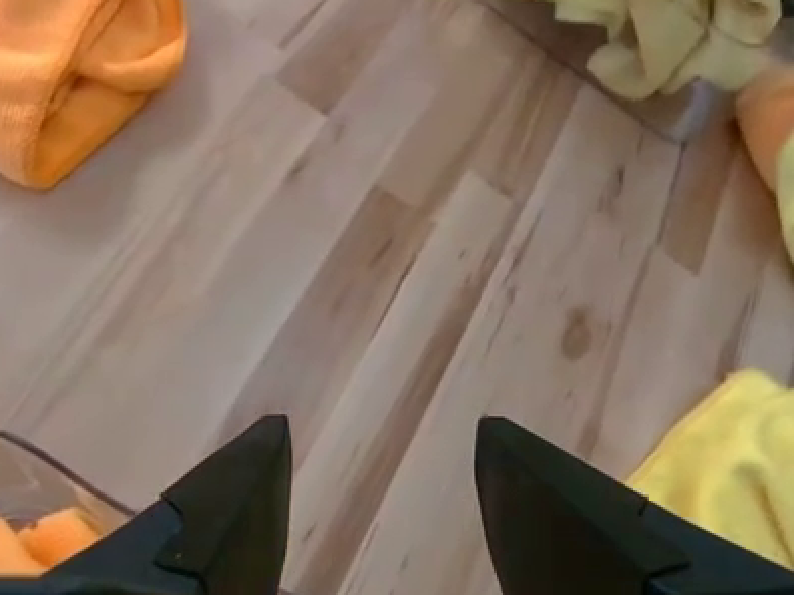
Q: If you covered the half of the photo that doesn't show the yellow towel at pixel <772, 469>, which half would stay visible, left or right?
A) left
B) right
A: B
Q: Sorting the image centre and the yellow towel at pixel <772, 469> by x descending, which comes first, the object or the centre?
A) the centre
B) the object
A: B
